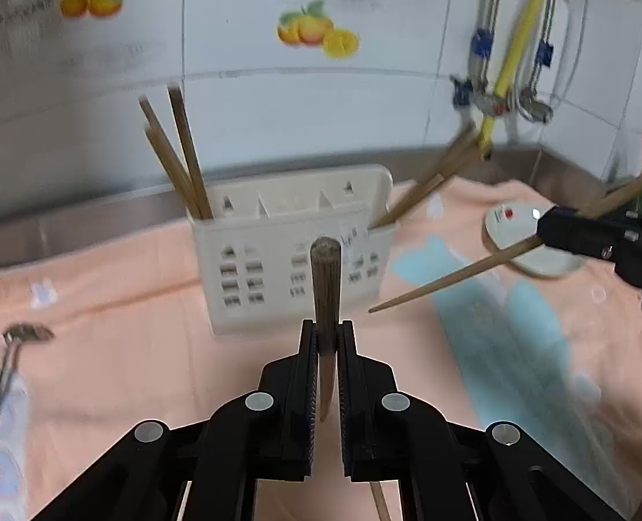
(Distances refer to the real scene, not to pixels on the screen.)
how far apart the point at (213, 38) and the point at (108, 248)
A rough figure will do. 0.25 meters.
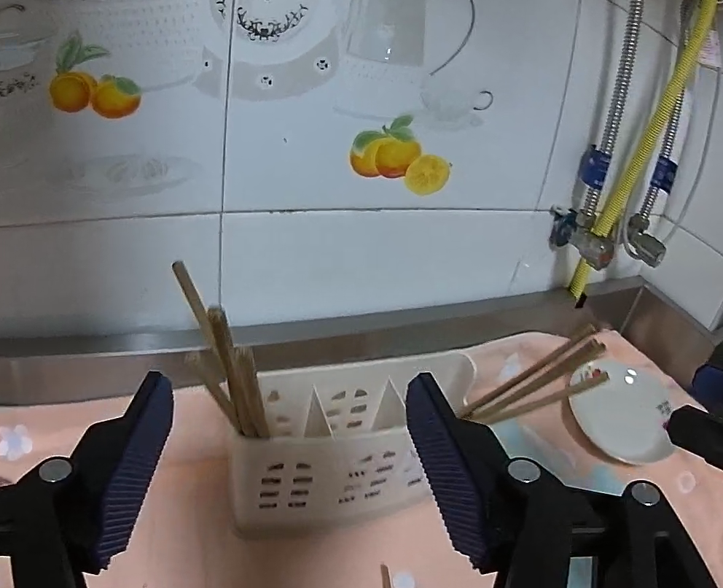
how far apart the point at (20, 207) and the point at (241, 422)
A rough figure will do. 0.22 meters.
